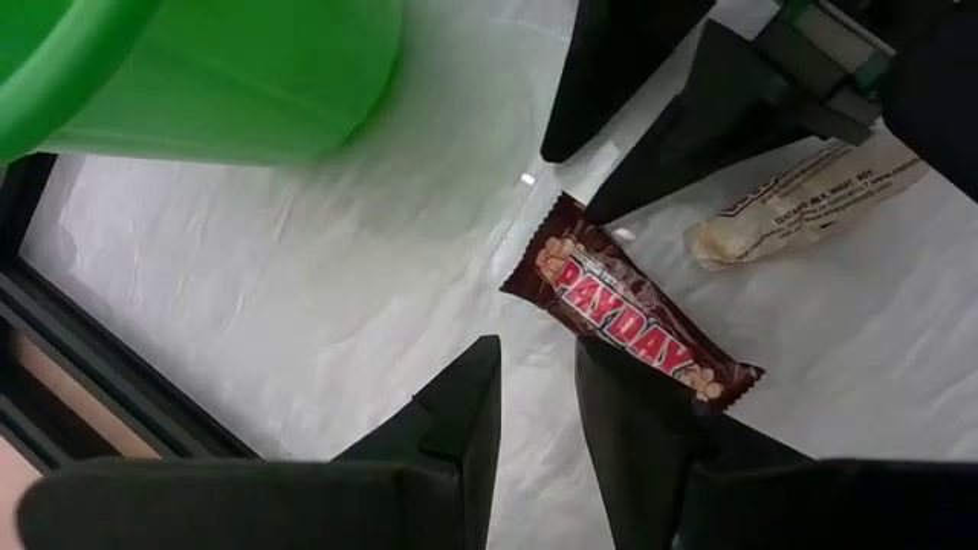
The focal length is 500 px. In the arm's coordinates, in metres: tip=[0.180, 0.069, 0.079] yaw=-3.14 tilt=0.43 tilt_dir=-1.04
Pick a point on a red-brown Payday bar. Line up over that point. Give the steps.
Red-brown Payday bar: pixel (634, 313)
Going straight down, the gripper lands at: (570, 333)
Error right in the picture ~ 0.025 m
Error up in the picture ~ 0.008 m
Picture right, in the arm's axes = (cos(yaw), sin(yaw)) = (cos(-3.14), sin(-3.14)) = (-1.000, -0.002)
Picture up, in the arm's axes = (-sin(yaw), cos(yaw)) = (0.002, -1.000)
Move = error right * picture right + error up * picture up = 0.025 * (-1.000, -0.002) + 0.008 * (0.002, -1.000) = (-0.025, -0.008) m
Target = tip + move = (0.180, 0.069) + (-0.025, -0.008) = (0.155, 0.061) m
Distance to move = sqrt((-0.025)**2 + (-0.008)**2) = 0.026 m
Lined up already (within 0.02 m)? 0.026 >= 0.02, so no
